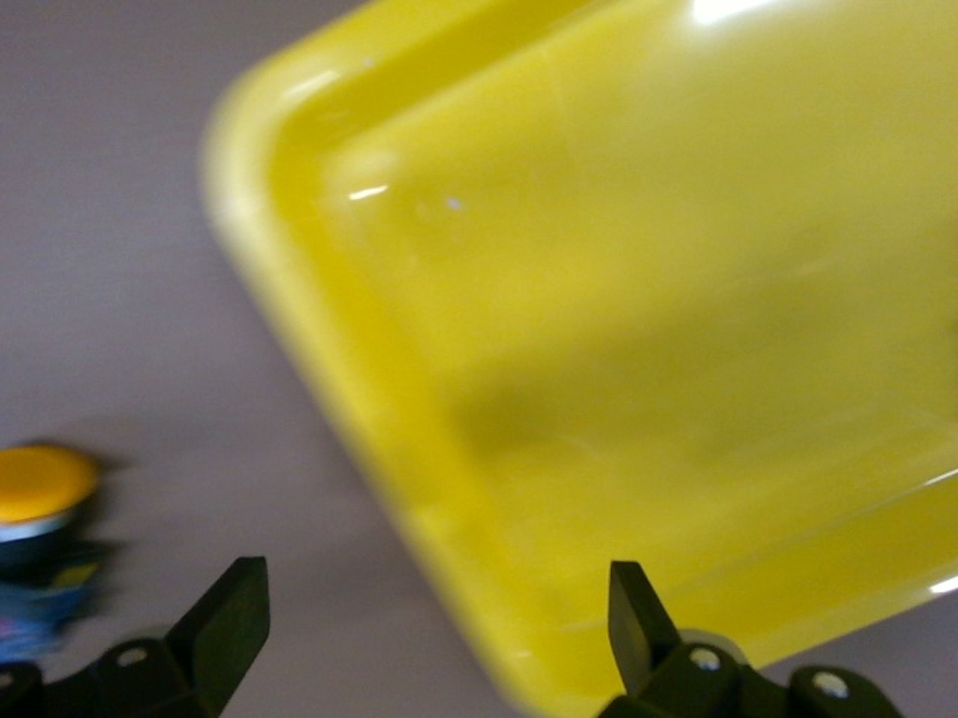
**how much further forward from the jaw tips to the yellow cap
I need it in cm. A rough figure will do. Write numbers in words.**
five centimetres

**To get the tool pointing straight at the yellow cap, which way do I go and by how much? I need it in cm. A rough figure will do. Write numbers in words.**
fifteen centimetres left, one centimetre up

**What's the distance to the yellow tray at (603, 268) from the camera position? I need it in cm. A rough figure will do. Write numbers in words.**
twenty-one centimetres

